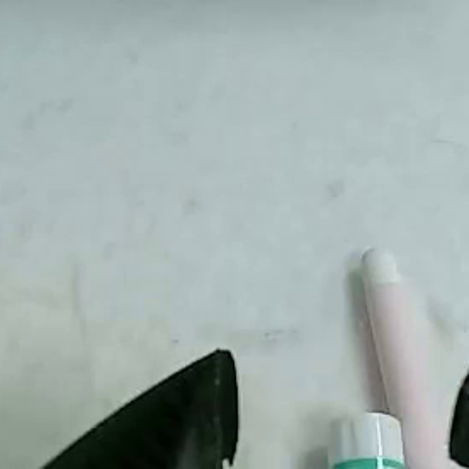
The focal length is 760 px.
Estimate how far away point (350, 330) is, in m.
0.301
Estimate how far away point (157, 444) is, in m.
0.109
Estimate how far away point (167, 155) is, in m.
0.347
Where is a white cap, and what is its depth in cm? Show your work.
Location: (369, 435)
Opposite edges: (332, 440), (400, 436)
Apparent span = sqrt((400 - 332)^2 + (440 - 436)^2) = 68 px
Real span ≈ 2.3 cm
Depth = focal length * real span / apparent span = 760 * 2.3 / 68 = 25.7 cm
